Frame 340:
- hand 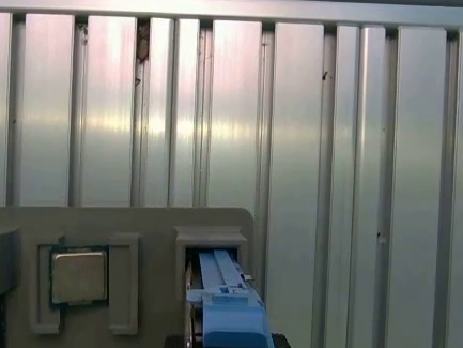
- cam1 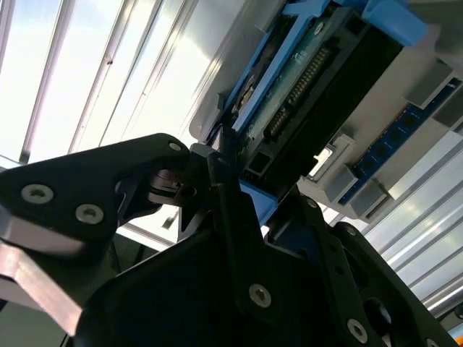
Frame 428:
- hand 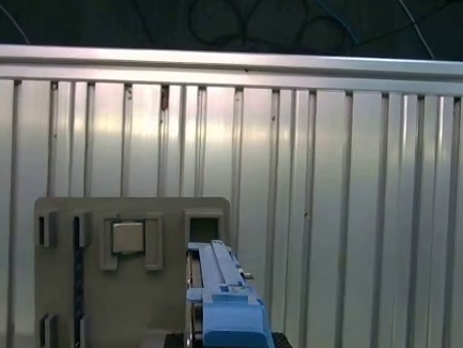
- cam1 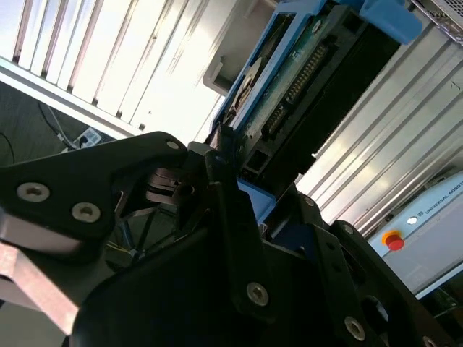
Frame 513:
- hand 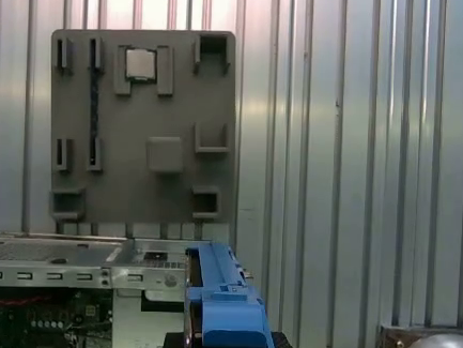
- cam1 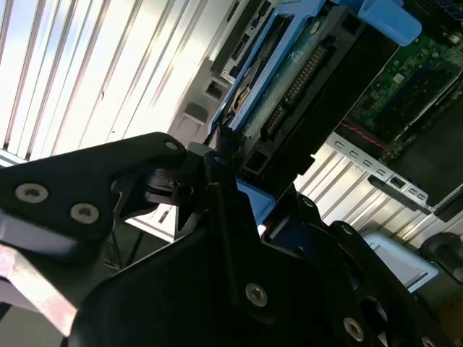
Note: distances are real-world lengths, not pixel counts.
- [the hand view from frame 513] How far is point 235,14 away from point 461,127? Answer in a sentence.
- I get 29.8 centimetres.
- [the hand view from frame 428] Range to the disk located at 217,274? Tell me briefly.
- 17.1 centimetres or so.
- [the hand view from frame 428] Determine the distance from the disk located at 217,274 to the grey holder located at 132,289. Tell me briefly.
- approx 29.7 centimetres
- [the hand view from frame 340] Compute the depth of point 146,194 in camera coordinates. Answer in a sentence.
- Point 146,194 sits about 26.6 centimetres away.
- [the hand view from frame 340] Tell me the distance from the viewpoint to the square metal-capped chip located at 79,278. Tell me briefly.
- Close to 24.5 centimetres.
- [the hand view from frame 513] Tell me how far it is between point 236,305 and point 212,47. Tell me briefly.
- Roughly 38.1 centimetres in a straight line.
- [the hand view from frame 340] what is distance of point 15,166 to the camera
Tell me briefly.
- Roughly 26.3 centimetres.
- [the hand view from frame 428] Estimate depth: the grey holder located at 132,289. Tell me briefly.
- 43.8 centimetres.
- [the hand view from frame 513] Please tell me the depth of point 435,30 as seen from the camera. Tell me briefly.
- 52.6 centimetres or so.
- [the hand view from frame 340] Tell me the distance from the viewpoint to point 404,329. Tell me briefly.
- Somewhere near 28.1 centimetres.
